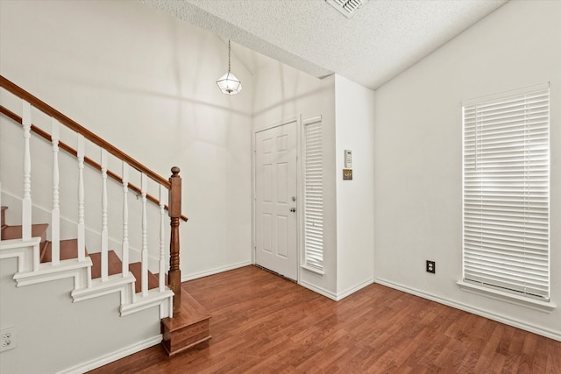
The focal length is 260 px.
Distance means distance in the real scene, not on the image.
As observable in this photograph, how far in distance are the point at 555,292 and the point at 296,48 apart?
3.09 m

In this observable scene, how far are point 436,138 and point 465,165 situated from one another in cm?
40

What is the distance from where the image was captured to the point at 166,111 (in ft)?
11.1

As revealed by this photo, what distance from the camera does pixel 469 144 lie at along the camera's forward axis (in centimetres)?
266

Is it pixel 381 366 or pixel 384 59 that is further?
pixel 384 59

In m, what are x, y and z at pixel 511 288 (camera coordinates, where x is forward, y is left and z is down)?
(2.42, -2.12, 0.93)

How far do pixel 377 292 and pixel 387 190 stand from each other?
124 centimetres

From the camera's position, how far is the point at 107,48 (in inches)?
116

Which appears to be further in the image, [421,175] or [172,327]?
[421,175]

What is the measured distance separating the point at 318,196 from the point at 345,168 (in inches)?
18.5

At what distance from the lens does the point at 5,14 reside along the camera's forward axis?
2436 mm

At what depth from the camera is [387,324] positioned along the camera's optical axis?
246 cm

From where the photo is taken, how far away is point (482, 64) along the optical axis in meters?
2.57

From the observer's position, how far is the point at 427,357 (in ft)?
6.54

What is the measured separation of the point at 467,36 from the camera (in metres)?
2.66

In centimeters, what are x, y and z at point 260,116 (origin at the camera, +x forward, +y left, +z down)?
(404, 30, -108)

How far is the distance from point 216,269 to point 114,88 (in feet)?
8.59

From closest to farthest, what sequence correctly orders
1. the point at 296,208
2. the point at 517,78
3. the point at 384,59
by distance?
the point at 517,78
the point at 384,59
the point at 296,208

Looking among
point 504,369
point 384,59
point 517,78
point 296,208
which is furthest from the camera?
point 296,208

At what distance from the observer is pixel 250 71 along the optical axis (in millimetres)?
4129

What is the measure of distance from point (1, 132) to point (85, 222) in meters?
1.08

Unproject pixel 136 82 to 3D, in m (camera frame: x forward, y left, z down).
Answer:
(3.15, 1.72, -1.24)
